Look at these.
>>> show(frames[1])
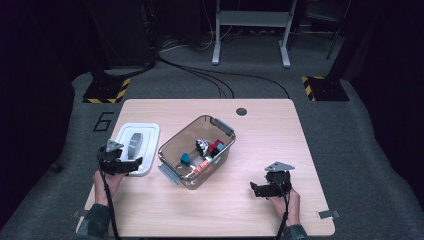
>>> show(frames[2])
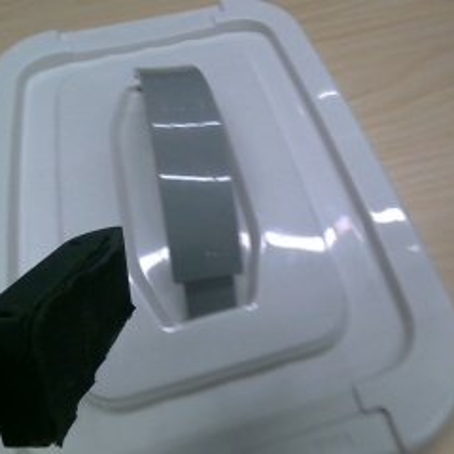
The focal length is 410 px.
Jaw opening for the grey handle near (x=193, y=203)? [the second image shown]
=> 1.0 inches
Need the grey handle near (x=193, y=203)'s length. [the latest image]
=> 3.7 inches
